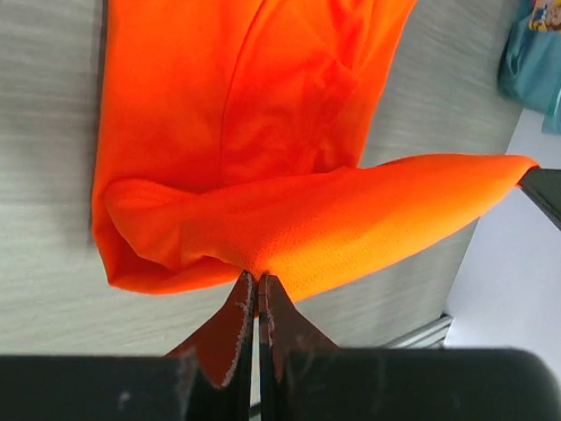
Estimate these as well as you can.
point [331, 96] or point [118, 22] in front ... Point [118, 22]
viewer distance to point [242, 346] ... 8 centimetres
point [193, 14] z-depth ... 25 centimetres
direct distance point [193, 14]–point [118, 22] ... 4 centimetres
